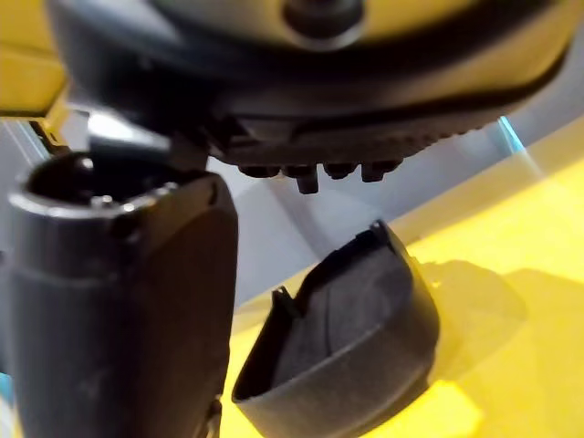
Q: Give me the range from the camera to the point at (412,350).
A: Looks like 0.123 m.
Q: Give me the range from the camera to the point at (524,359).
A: Looks like 0.112 m.
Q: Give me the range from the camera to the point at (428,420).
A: Looks like 0.113 m.
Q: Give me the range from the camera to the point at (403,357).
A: Looks like 0.121 m.
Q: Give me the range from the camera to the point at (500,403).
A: Looks like 0.102 m.
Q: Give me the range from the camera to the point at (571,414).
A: Looks like 0.084 m.
